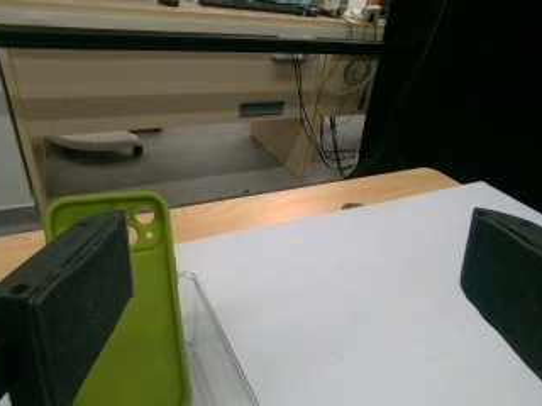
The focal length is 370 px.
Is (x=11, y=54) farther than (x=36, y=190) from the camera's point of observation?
No

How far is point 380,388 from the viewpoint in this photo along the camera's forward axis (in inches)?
11.30

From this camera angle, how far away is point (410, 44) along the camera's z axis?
1.341m

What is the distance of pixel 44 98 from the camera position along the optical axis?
3.844ft

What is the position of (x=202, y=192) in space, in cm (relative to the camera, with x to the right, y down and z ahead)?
(-31.2, -5.0, 165.5)

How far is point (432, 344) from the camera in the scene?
33.1cm

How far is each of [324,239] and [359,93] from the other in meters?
1.482

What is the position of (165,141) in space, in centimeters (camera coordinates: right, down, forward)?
(-58.9, -34.3, 201.7)

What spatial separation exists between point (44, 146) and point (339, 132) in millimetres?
1500

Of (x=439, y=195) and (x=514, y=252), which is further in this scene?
(x=439, y=195)

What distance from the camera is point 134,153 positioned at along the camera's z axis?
1856mm

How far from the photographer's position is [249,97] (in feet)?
4.982

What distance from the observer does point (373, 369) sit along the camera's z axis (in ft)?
0.986

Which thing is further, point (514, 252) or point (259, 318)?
point (259, 318)

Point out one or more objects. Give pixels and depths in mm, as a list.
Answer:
- case (146, 330): 239 mm

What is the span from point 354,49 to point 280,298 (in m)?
1.110

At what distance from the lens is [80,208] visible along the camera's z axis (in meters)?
0.229

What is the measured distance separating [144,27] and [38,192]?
0.695 metres
